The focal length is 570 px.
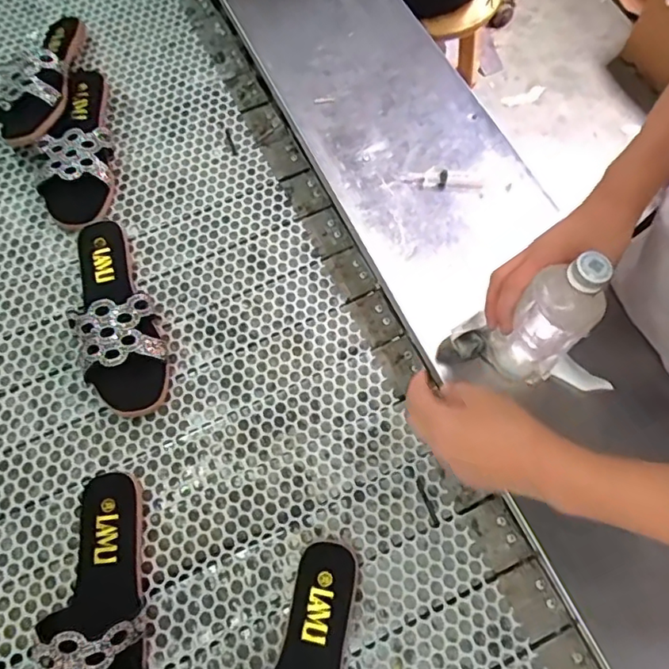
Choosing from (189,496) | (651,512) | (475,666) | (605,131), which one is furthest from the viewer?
(605,131)

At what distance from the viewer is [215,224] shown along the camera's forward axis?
71.6cm

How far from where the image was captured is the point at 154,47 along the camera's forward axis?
831mm

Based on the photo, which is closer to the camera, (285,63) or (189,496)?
(189,496)

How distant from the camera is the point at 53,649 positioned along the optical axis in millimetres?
472

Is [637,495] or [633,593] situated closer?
[637,495]

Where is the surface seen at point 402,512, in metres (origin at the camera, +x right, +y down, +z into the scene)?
(0.069, 0.180, 0.579)

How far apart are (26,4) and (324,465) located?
0.825 m

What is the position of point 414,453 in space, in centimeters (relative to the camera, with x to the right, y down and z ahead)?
(8.4, 12.5, 59.8)

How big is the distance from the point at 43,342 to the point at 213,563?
31.7cm

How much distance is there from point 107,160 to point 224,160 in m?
0.146

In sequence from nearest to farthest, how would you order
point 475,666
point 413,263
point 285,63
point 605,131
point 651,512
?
point 651,512, point 475,666, point 413,263, point 285,63, point 605,131

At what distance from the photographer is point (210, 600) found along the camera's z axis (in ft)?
1.789

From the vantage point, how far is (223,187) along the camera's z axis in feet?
2.409

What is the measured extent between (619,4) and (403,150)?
1720mm

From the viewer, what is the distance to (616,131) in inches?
66.70

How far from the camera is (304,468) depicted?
0.596 meters

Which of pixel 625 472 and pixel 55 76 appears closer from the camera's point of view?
pixel 625 472

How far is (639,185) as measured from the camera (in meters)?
0.496

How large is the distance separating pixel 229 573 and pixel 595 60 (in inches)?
76.05

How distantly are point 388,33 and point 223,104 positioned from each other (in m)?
0.253

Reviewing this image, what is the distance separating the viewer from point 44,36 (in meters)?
0.855

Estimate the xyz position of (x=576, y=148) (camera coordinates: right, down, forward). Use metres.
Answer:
(0.715, -0.549, 1.688)
